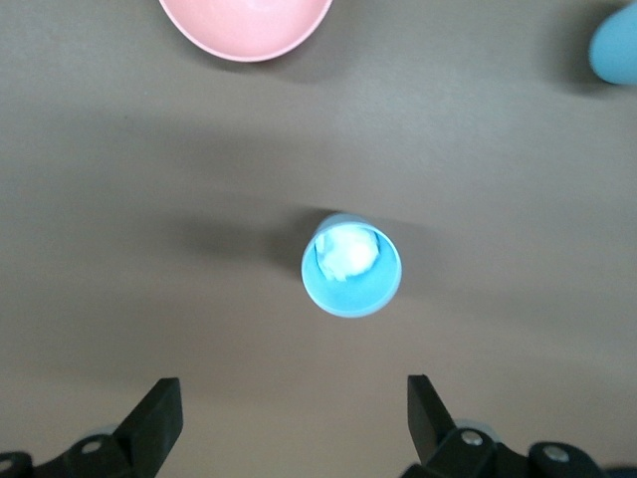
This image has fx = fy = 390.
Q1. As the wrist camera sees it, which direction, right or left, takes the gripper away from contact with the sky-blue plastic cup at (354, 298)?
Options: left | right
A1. left

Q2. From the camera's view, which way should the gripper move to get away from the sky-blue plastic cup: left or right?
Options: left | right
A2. left

